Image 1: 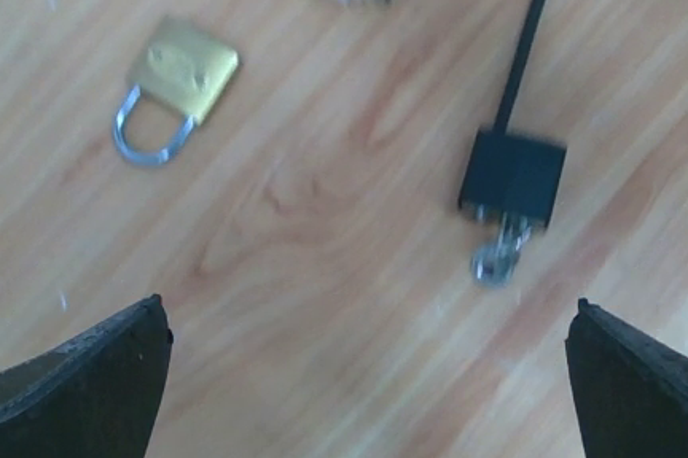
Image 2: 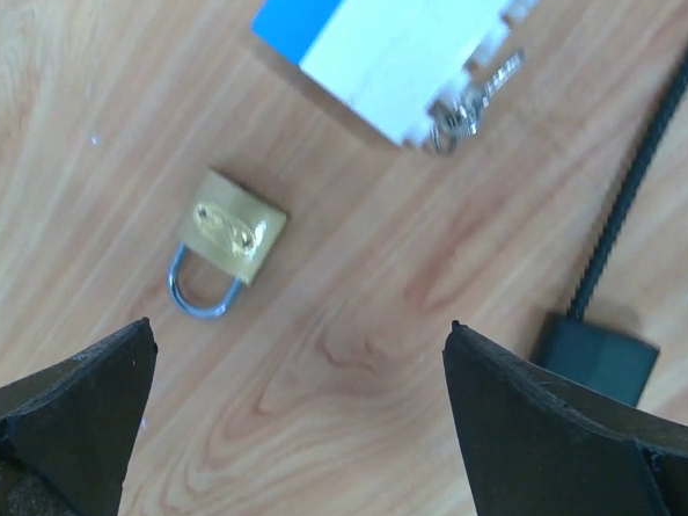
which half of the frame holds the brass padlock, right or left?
left
